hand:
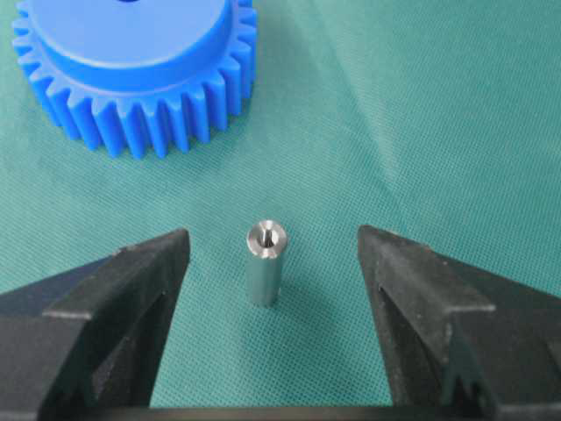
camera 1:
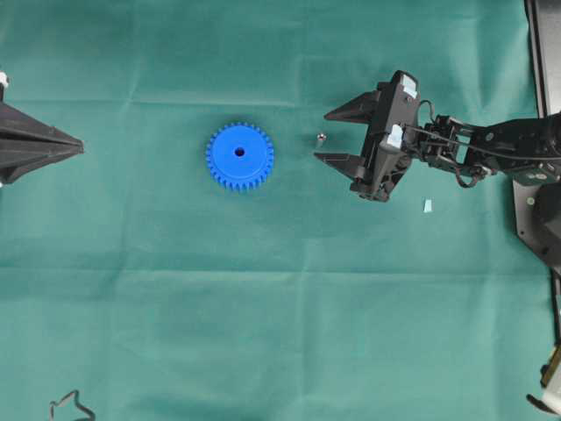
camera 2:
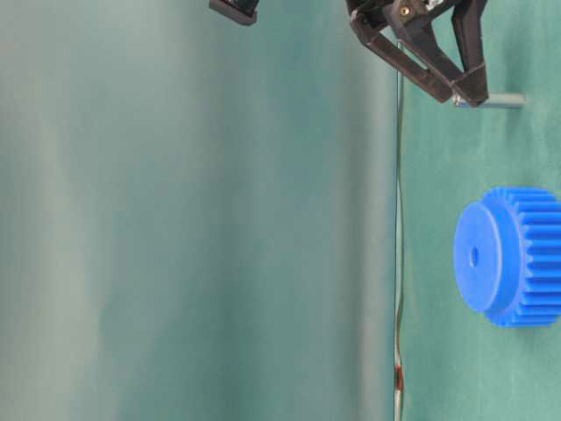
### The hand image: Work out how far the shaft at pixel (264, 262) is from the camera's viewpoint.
15.3 centimeters

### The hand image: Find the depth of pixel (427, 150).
18.9 centimeters

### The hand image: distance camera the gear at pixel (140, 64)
15.5 centimeters

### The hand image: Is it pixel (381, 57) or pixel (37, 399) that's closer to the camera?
pixel (37, 399)

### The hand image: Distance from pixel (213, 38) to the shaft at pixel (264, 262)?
6.6 centimeters

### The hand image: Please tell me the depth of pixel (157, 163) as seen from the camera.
18.5 centimeters

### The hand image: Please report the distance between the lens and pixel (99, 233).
17.3 centimeters

